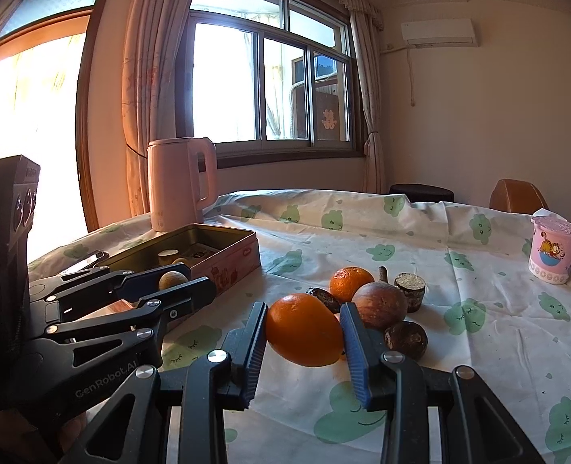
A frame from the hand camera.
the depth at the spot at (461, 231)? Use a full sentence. Along the camera's viewing axis, the spot at (461, 231) is 0.35 meters out.
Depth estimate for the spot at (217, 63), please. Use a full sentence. Measured from the camera, the spot at (217, 63) is 1.27 meters away.
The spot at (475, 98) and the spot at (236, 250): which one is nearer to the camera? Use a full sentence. When the spot at (475, 98) and the spot at (236, 250) are compared by distance to the camera, the closer is the spot at (236, 250).
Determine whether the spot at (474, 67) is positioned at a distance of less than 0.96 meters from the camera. No
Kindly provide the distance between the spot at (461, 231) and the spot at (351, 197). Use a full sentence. Between the spot at (461, 231) and the spot at (351, 197), the distance is 0.23 meters.
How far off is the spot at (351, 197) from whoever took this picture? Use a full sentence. By my estimate, the spot at (351, 197) is 0.49 meters from the camera.
